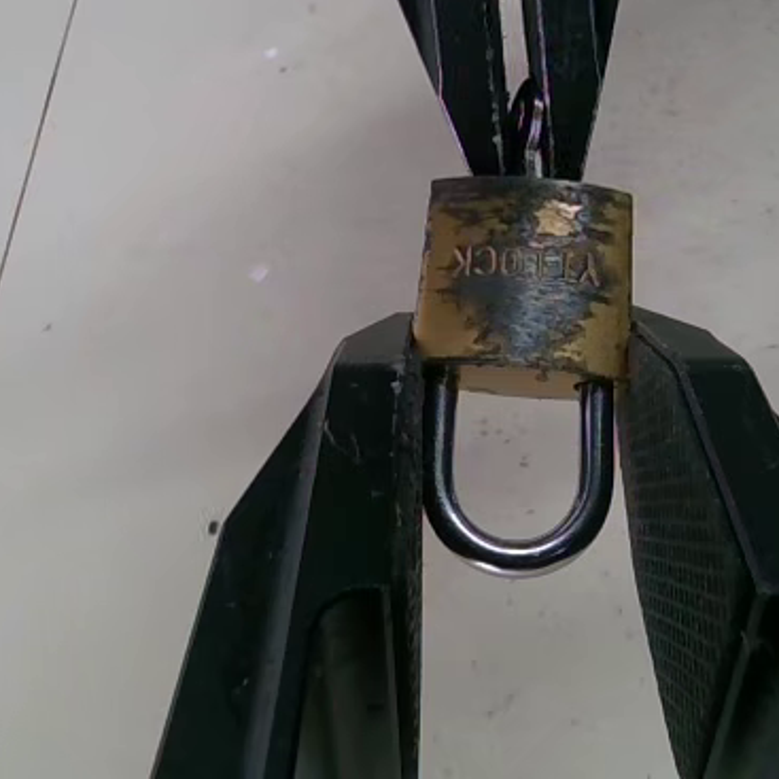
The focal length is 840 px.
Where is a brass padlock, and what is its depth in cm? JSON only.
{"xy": [527, 270], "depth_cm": 8.6}
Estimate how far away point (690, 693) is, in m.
0.070
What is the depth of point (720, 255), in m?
0.177
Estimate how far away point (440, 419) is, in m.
0.090
